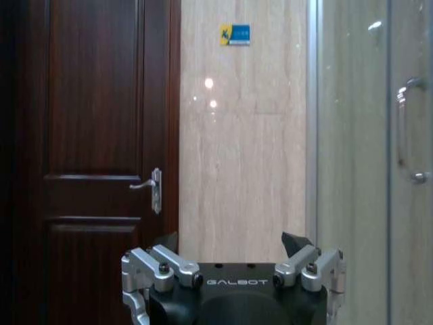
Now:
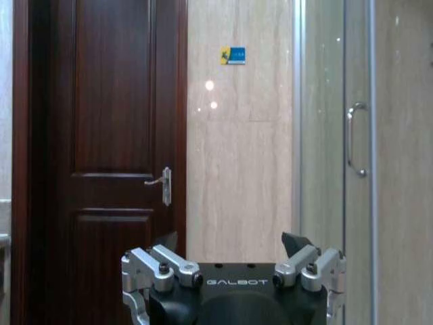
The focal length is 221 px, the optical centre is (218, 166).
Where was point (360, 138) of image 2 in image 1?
[414, 129]
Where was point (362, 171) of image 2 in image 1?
[419, 175]
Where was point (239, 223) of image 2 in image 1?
[243, 236]
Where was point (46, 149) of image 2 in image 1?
[13, 146]
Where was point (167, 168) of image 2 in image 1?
[157, 170]
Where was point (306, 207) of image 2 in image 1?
[323, 217]
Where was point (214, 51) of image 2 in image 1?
[212, 28]
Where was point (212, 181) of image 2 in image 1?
[210, 185]
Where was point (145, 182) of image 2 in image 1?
[130, 186]
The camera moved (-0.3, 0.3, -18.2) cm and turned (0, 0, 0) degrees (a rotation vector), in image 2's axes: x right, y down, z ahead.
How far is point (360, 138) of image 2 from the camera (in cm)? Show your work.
Match in image 1: (414, 129)
Lens distortion: small, but non-square pixels can throw off triangulation
Depth by eye: about 64.8 cm
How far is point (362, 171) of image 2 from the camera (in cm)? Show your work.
Match in image 1: (419, 175)
Lens distortion: small
With the camera's turn undone = (419, 175) rotated by (0, 0, 0) degrees = (419, 175)
Disparity in x = 419 - 362 = 57 px
Pixels from centre = 419 - 218 = 201 px
Depth = (focal length * move right - pixels from centre * move ahead) / disparity = (221 * (-0.3) - 201 * (-18.2)) / 57 = (-66.3 - (-3658.2)) / 57 = 3591.9 / 57 = 63.0 cm
